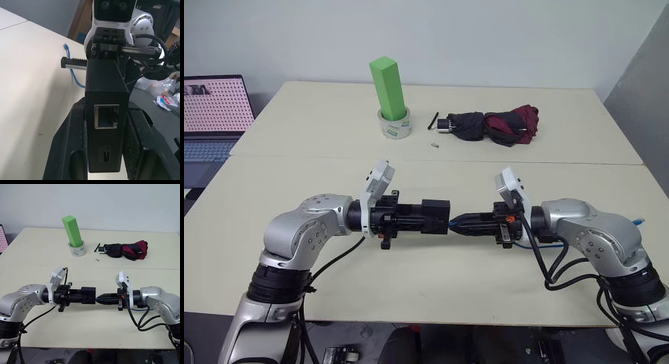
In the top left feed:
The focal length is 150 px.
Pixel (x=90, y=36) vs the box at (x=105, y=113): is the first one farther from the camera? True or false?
True
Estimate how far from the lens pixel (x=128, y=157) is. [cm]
7
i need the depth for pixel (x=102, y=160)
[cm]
8
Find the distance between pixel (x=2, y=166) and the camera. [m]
0.16
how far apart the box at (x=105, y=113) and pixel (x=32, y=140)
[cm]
16
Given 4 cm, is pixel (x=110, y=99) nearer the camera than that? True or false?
False
